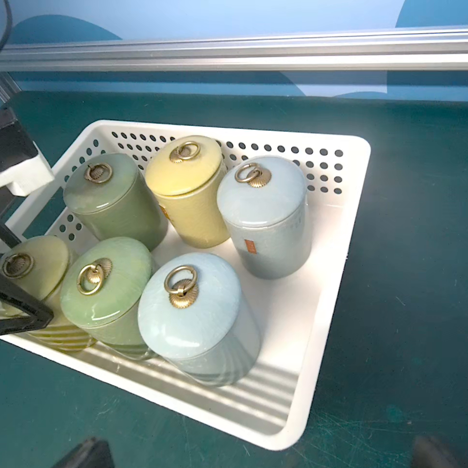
Input: If I nudge the pale blue canister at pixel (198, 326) horizontally to decrease its separation from the gripper, does it move right or left?
Output: Right.
Input: To extend this photo's scene beyond the gripper, continuing away from the pale blue canister, should I add canvas on the right or left edge?
Output: Right.
